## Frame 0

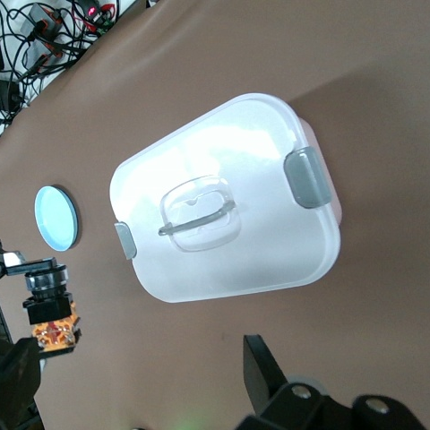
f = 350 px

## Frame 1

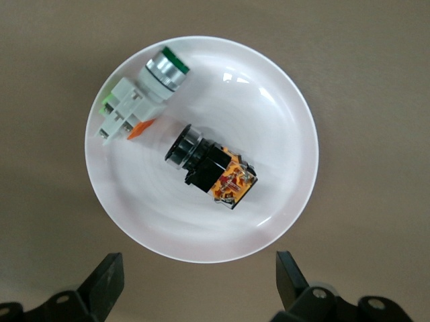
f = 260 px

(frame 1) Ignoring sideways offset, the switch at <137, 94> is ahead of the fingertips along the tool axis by 0.026m.
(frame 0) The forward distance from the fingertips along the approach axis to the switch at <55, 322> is 0.136m.
